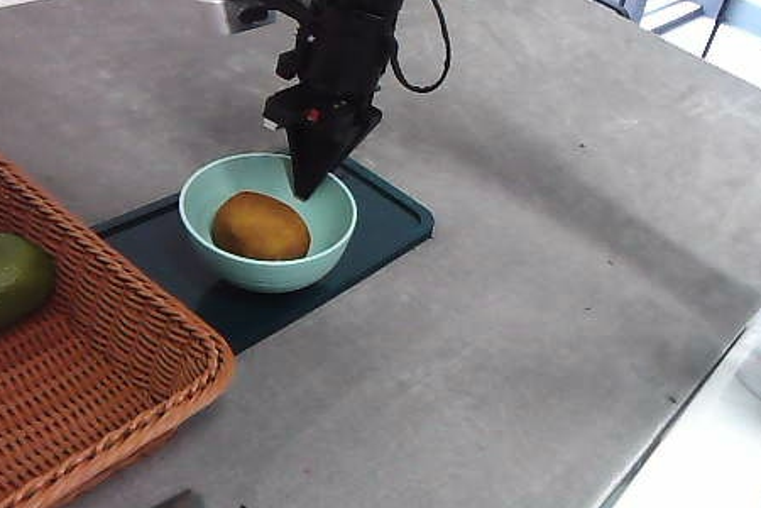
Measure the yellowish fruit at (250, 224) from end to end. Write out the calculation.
Actual span ≈ 7.0 cm
Opposite edges: (214, 215), (309, 239)
Span in pixels = √((309 - 214)² + (239 - 215)²) = 98 px
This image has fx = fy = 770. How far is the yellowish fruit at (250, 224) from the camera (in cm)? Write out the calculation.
Distance from the camera = focal length × actual span / span in pixels = 770 × 7.0 / 98 = 55.0 cm
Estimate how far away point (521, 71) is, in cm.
94.0
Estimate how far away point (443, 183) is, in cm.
73.4
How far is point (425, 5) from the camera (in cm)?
101.0
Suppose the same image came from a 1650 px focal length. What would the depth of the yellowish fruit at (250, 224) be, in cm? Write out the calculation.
Distance from the camera = focal length × actual span / span in pixels = 1650 × 7.0 / 98 = 117.9 cm
